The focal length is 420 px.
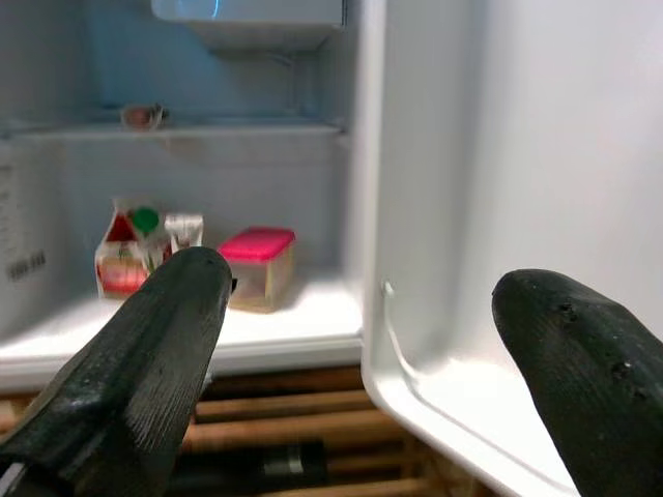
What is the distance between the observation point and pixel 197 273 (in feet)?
0.277

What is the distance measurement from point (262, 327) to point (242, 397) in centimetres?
6.7

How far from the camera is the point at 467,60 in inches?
8.92

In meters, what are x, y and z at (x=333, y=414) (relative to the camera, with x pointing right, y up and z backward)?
(0.000, -0.148, -0.363)

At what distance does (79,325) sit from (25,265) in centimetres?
8.9

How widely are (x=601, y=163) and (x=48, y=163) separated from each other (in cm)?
51.4

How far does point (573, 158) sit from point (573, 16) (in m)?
0.063

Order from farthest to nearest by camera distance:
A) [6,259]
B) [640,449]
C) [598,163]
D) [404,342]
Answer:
[6,259] > [404,342] > [598,163] > [640,449]

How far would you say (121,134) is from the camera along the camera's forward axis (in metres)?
0.412

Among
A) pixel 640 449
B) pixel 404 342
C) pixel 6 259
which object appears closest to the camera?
pixel 640 449

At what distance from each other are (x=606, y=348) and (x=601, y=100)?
0.161m

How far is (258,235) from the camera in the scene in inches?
18.52

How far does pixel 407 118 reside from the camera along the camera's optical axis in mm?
224

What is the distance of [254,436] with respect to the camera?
339 millimetres

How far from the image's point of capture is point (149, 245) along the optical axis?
45.2 cm

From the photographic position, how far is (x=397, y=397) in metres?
0.261

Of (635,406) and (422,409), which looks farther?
(422,409)

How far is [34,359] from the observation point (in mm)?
369

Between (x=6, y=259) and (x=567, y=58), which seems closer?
(x=567, y=58)

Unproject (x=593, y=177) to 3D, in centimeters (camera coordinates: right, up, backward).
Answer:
(12.0, 3.1, -19.3)

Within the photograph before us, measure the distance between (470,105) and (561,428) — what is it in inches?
7.71

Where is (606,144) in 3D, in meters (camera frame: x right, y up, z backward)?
(0.122, 0.045, -0.186)

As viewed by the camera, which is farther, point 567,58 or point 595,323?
point 567,58
